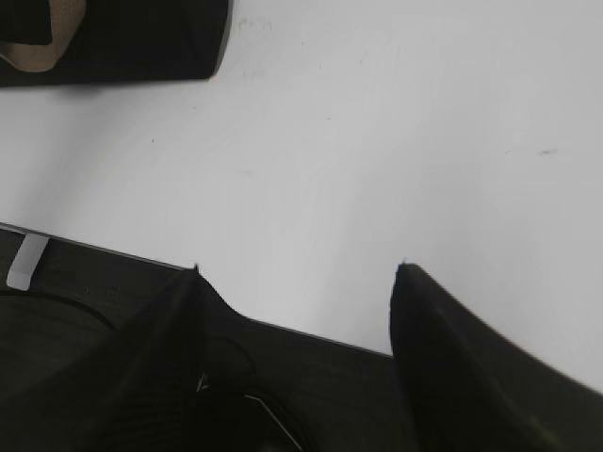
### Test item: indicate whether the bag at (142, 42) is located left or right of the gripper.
left

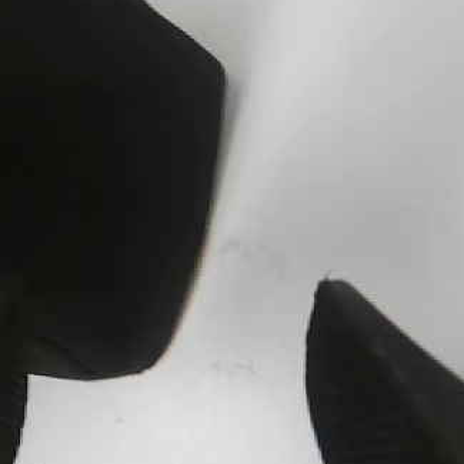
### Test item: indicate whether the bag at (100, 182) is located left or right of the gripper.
left

